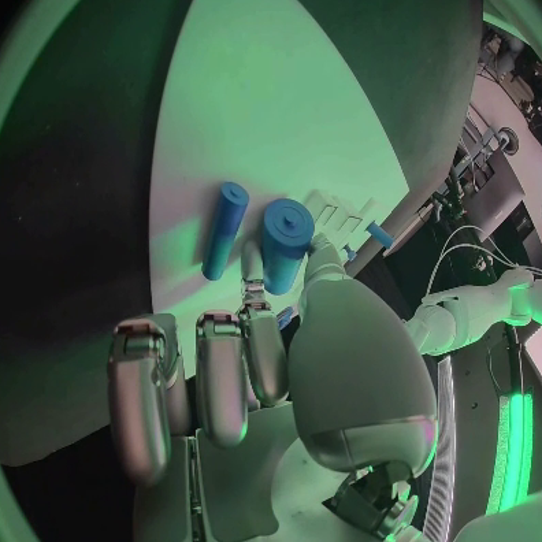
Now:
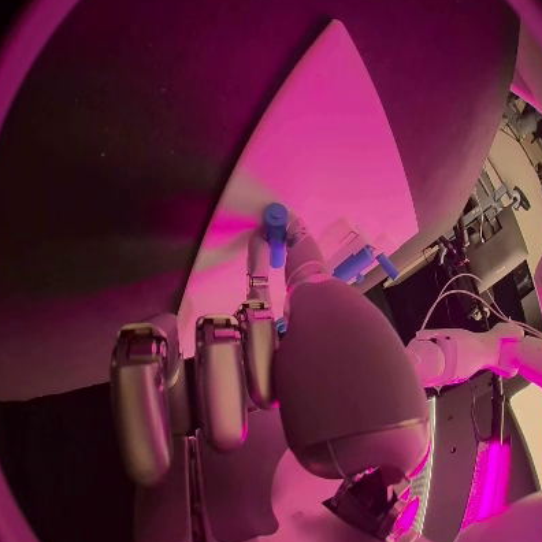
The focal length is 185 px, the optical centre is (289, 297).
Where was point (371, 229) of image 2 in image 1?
[354, 198]
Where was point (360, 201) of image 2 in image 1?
[332, 167]
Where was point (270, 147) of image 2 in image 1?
[187, 130]
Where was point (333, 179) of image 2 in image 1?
[288, 147]
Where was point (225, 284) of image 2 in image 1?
[195, 298]
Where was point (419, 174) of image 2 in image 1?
[398, 123]
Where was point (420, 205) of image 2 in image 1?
[407, 161]
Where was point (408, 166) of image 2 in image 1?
[383, 114]
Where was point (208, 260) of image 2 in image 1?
[166, 280]
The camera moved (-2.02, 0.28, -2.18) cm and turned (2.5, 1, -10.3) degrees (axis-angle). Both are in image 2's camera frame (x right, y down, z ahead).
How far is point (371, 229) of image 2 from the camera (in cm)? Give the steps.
Same point in image 1: (354, 198)
Lens distortion: too large to triangulate
Depth by eye ≈ 20.7 cm
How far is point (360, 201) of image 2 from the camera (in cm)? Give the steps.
Same point in image 1: (332, 167)
Lens distortion: too large to triangulate
Depth by eye ≈ 14.6 cm
